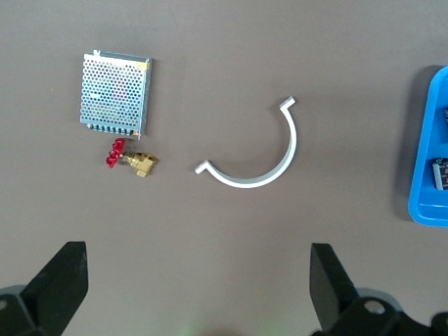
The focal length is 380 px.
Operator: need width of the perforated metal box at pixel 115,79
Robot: 10.5 centimeters
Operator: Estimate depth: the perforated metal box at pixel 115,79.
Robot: 59.0 centimeters
